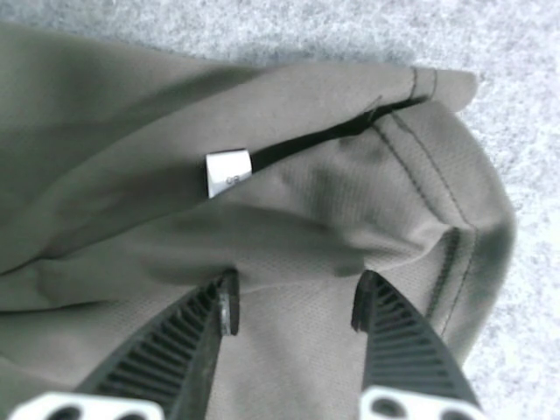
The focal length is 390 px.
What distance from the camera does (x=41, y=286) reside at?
0.445 feet

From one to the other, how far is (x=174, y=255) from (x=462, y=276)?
98mm

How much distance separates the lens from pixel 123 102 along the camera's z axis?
0.440 ft

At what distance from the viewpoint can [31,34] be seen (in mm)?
139

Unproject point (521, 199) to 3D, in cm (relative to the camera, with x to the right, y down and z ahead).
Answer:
(8.7, -0.4, 14.7)

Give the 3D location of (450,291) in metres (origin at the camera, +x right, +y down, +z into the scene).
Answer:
(0.057, 0.028, 0.136)

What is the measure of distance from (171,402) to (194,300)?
0.032 m

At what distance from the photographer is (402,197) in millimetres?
126

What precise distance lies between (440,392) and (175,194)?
3.87 inches

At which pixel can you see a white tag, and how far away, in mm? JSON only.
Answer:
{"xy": [227, 173], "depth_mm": 131}

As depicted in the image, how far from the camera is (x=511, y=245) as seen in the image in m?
0.132

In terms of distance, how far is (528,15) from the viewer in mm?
145

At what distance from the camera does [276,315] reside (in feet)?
0.453

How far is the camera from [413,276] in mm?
137

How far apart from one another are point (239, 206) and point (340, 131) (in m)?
0.042

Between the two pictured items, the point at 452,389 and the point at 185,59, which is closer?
the point at 452,389

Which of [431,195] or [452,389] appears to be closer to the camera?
[452,389]

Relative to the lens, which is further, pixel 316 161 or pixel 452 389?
pixel 316 161
